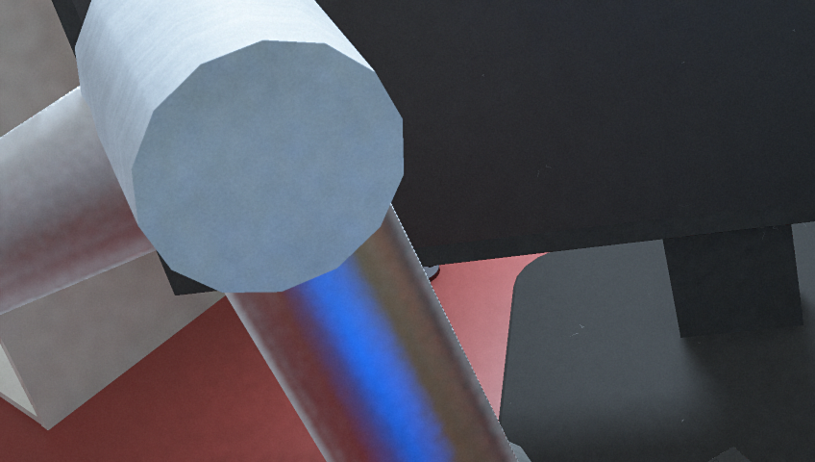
Find how much deeper the point at 78,13 is than the point at 295,181 in this image. Answer in cm. Round it. Don't use digits.
twenty-eight centimetres

Give the depth of the point at 504,187 relative to the camera. Answer in cm. Round it. Don't use digits.
sixty-seven centimetres

closer to camera: the point at 125,46 or the point at 738,91?
the point at 125,46

Please give distance of the point at 295,181 from the point at 738,91. Answer in cm. Round it. Don't use digits.
thirty-one centimetres

Compared with the point at 284,257, is the point at 632,128 closer to the camera? (yes/no)
no

